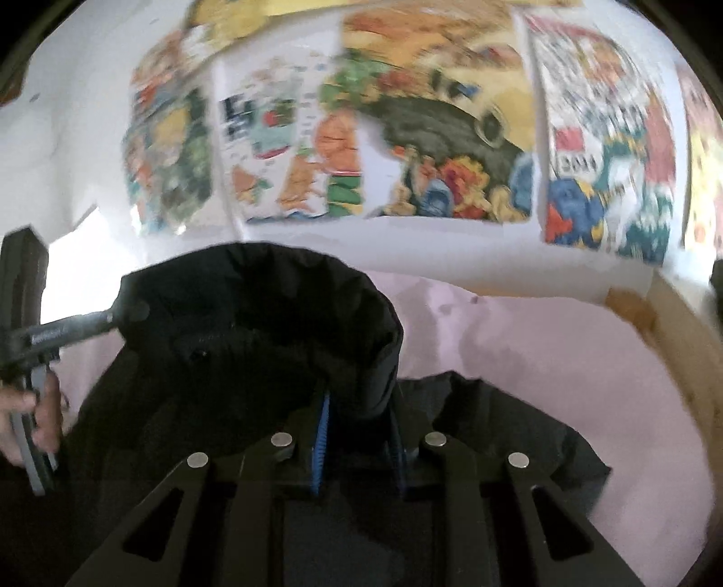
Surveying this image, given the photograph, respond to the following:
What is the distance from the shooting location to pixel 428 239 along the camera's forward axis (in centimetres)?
40.9

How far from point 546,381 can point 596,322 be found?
122mm

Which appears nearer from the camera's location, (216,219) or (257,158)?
(257,158)

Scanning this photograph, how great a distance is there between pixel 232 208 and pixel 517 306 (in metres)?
0.53

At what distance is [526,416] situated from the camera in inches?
6.47

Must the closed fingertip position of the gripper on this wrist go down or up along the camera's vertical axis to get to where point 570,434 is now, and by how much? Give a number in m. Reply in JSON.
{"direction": "down", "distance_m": 0.048}

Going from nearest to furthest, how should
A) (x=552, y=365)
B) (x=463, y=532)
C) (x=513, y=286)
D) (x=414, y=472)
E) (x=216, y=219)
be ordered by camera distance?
(x=463, y=532) < (x=414, y=472) < (x=552, y=365) < (x=513, y=286) < (x=216, y=219)

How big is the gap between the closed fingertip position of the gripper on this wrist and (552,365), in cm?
20.4

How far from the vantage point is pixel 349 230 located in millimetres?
445

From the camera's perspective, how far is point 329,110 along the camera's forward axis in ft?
1.13

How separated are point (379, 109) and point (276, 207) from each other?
0.809ft

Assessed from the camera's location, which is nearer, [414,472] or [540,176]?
[414,472]

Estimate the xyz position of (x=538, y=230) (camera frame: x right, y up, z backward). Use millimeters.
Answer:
(267, 122, -334)

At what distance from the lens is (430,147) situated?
33.1cm

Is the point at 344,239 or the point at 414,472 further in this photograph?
the point at 344,239

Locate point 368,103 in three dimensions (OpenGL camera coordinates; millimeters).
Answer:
(16, 307, -320)

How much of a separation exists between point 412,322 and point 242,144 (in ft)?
1.43

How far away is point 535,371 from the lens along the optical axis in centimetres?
21.8

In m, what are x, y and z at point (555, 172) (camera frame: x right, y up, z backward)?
(0.278, 0.198, -0.279)

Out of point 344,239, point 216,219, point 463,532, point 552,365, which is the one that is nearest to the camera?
point 463,532

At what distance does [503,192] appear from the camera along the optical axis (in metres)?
0.33

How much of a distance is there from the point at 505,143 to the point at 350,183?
24.2 cm

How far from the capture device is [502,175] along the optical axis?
0.32 metres

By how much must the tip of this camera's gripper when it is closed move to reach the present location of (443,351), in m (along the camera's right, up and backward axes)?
(0.089, -0.003, -0.149)

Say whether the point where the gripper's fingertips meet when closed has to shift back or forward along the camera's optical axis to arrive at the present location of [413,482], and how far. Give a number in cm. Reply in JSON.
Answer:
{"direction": "back", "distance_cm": 7.1}

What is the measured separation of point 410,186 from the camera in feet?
1.23

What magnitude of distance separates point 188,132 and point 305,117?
12.29 inches
